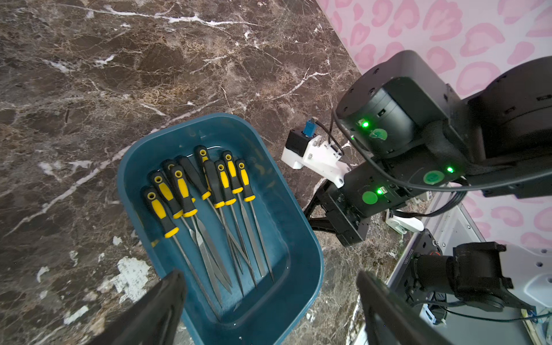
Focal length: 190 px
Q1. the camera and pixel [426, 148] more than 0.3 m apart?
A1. No

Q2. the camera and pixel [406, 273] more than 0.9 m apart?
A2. No

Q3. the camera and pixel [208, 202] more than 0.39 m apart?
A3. No

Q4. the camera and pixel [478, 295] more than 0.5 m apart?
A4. No

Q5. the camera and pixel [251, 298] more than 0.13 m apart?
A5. Yes

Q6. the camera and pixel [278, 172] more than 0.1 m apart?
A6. Yes

